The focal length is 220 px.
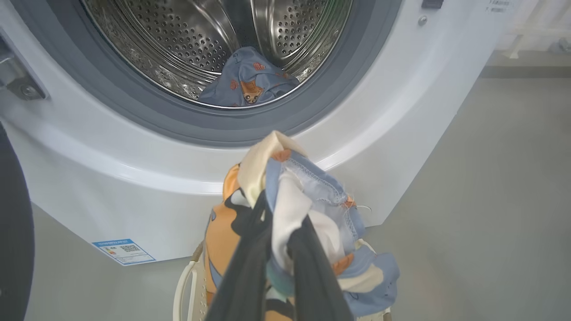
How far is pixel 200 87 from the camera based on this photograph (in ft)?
1.558

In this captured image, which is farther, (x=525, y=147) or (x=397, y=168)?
(x=525, y=147)

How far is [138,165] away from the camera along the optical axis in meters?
0.262

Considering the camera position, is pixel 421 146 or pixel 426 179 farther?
pixel 426 179

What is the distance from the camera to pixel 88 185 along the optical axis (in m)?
0.249

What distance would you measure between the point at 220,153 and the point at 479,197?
2.182ft

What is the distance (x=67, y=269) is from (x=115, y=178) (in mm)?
375

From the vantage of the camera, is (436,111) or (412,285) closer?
(436,111)

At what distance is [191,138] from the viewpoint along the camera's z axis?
257 millimetres

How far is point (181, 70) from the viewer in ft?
1.544

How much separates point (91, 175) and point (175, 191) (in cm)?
9.4

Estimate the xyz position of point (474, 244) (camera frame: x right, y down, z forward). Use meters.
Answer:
(0.423, 0.195, 0.465)

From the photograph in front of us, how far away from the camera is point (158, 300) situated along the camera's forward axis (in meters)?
0.399

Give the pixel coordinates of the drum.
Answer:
[188, 40]

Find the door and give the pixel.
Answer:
[14,249]

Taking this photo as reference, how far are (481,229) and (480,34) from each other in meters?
0.482

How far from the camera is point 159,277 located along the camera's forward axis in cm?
42.7

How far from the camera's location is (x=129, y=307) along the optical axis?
0.388 metres

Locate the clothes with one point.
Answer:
(285, 178)

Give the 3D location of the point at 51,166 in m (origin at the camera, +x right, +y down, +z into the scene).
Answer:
(-0.253, 0.011, 0.221)
